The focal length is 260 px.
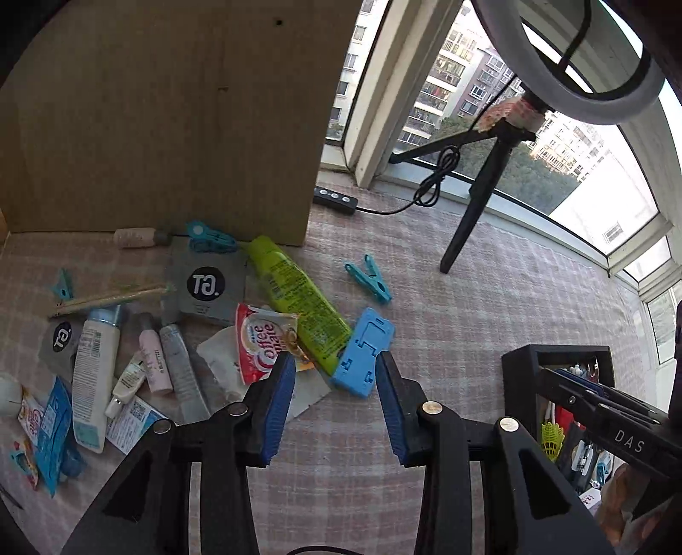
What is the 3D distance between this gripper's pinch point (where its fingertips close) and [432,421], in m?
0.07

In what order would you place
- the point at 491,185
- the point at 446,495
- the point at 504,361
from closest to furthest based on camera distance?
the point at 446,495 → the point at 491,185 → the point at 504,361

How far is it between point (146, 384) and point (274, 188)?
204 mm

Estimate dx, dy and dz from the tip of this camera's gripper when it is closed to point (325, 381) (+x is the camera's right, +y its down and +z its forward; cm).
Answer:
(-1.0, 4.3, 8.2)

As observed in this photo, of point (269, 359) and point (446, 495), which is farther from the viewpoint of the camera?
point (269, 359)

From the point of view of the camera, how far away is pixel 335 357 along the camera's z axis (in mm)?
217

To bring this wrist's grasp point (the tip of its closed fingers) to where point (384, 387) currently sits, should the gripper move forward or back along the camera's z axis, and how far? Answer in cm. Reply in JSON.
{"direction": "back", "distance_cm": 3.1}

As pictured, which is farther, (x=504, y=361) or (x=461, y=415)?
(x=504, y=361)

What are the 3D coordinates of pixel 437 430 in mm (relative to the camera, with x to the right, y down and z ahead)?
(29, 41, 64)

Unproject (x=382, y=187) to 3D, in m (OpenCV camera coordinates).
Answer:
(0.062, -0.141, 0.339)

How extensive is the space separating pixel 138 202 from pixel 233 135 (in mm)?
127

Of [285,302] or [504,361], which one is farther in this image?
[504,361]

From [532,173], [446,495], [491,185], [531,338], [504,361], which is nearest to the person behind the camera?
[446,495]

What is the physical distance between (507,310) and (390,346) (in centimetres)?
19.0

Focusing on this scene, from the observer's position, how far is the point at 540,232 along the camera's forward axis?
411 mm

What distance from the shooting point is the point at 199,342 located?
0.20m

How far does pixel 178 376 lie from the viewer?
177 millimetres

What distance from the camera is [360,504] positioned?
0.17 m

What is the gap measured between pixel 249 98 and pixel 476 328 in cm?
31.7

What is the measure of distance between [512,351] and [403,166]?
0.29 metres

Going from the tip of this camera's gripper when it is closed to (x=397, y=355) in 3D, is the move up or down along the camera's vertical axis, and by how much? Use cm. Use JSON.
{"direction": "down", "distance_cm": 2.8}

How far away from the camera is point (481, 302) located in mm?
292

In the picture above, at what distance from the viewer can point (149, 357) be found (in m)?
0.17

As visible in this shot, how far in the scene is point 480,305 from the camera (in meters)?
0.29

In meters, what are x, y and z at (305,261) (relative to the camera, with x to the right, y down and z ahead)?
(-0.032, -0.028, 0.260)

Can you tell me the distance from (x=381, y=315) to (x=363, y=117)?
223 mm

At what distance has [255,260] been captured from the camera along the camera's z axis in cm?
22.6
